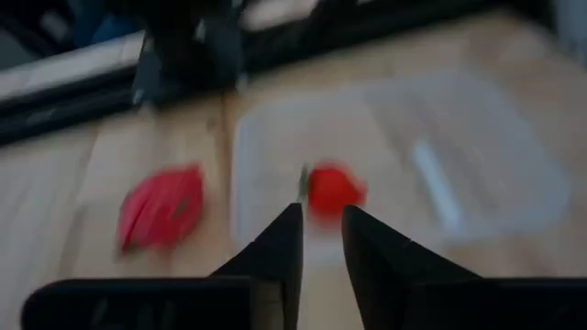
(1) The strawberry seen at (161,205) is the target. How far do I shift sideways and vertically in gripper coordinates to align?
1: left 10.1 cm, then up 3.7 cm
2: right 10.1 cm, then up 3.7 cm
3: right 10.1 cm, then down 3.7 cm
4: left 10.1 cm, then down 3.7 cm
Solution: 4
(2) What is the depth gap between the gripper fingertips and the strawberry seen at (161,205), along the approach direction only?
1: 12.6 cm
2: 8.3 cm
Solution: 2
